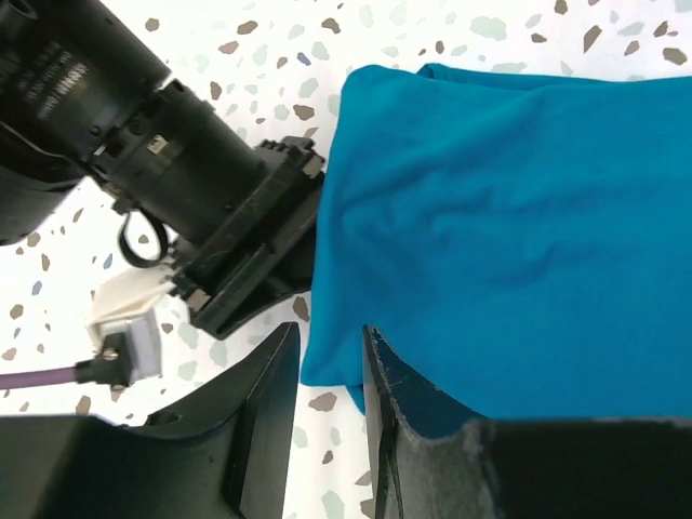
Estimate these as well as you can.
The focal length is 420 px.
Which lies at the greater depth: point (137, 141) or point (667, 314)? point (667, 314)
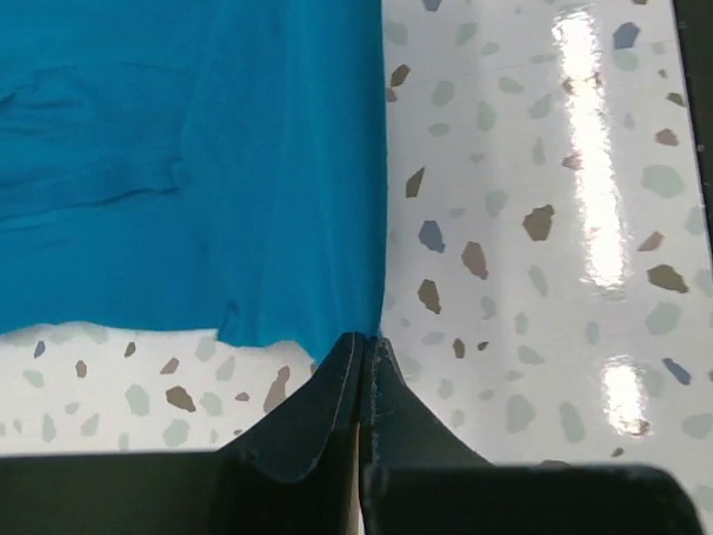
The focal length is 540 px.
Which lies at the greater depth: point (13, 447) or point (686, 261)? point (13, 447)
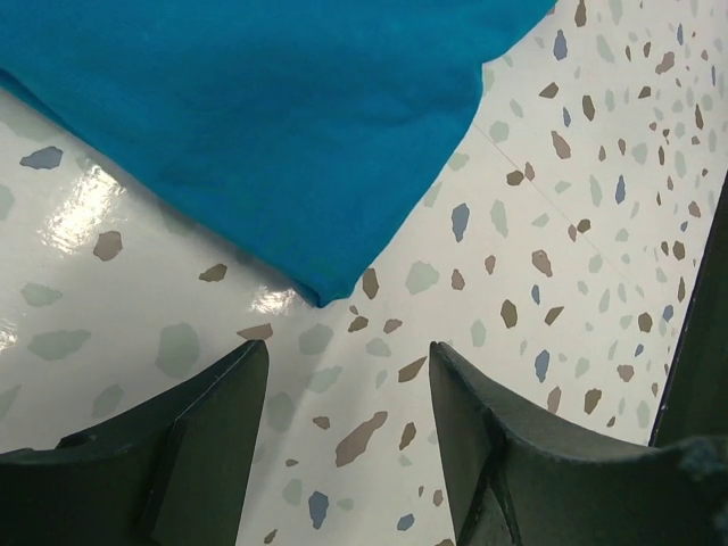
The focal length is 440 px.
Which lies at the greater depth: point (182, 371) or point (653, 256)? point (653, 256)
